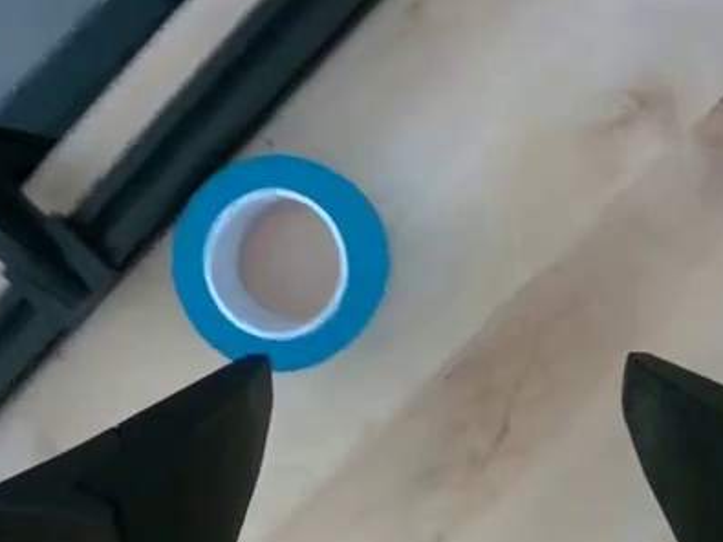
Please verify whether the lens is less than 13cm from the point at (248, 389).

Yep.

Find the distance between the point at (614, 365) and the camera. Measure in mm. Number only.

179

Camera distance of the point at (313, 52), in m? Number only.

0.175

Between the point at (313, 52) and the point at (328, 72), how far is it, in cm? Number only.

1.2

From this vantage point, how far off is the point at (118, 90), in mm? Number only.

188

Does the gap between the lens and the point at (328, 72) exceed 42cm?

Nope.

